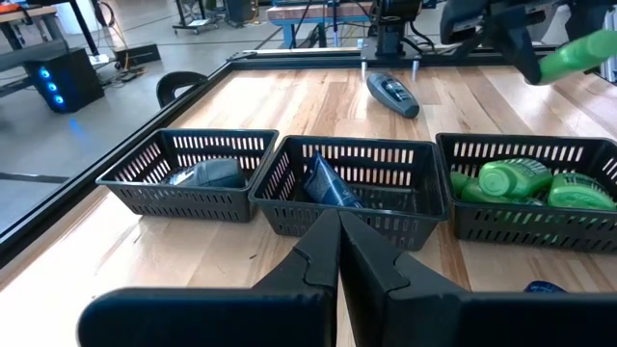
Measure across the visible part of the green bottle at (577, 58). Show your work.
Physical span ≈ 2.7 cm
Edges: (571, 42), (582, 70)
Span in pixels = √((582 - 571)² + (70 - 42)²) = 30 px
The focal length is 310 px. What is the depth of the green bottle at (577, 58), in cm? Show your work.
Distance = focal length × physical span / span in pixels = 310 × 2.7 / 30 = 27.9 cm
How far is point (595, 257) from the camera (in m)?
0.250
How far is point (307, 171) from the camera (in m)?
0.349
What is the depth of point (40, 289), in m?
0.266
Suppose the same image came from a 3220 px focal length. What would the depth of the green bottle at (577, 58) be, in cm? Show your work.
Distance = focal length × physical span / span in pixels = 3220 × 2.7 / 30 = 289.8 cm
